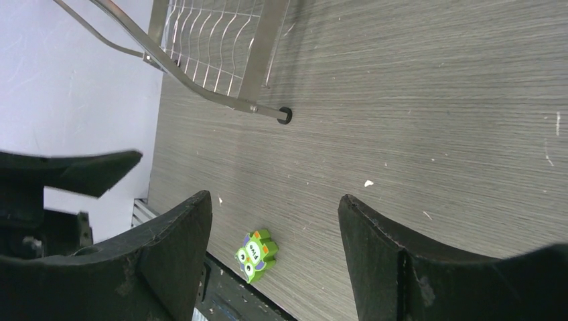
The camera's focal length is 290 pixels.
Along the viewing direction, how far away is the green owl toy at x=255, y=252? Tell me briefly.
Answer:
About 39.9 cm.
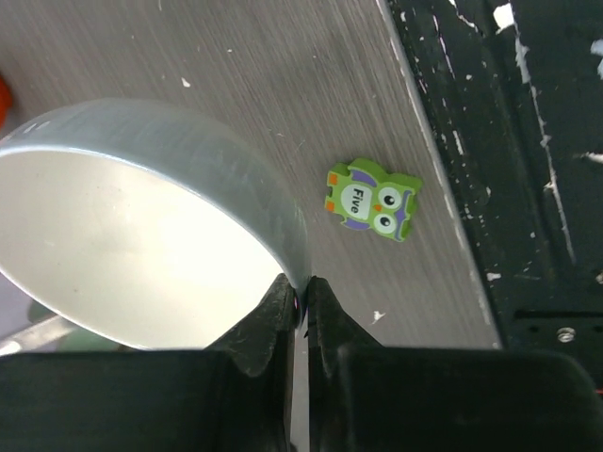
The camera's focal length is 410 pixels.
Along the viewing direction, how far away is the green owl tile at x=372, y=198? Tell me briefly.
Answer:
About 30.7 cm.
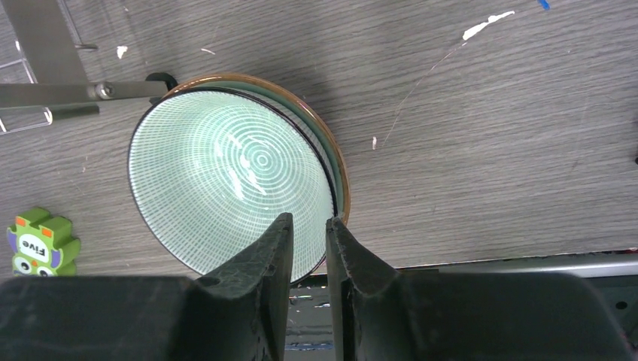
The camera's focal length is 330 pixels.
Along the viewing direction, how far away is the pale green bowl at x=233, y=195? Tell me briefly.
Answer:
About 20.7 cm.
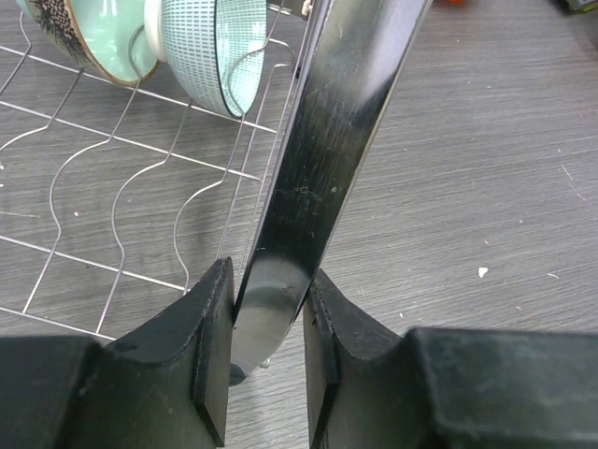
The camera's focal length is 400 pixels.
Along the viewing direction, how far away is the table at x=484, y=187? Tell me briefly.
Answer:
About 36.2 cm.
